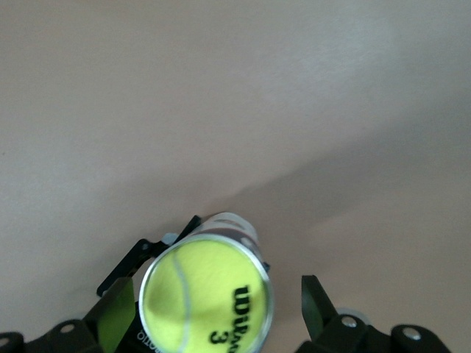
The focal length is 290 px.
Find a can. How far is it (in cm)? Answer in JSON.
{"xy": [238, 238], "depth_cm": 18.6}
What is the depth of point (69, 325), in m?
0.10
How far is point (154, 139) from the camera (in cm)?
34.4
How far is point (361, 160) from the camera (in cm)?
35.4
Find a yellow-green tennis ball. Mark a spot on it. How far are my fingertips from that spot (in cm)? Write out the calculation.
Where the fingertips would meet: pixel (218, 281), depth ≈ 16.4 cm
Yellow-green tennis ball: pixel (203, 299), depth ≈ 16.4 cm
Forward = object depth - fingertip depth = 16.4 - 16.4 = 0.0 cm
Right of the fingertips ≈ -0.9 cm
Down from the fingertips ≈ 1.1 cm
Total distance = √(forward² + right² + down²) = √(0.0² + (-0.9)² + 1.1²) = 1.4 cm
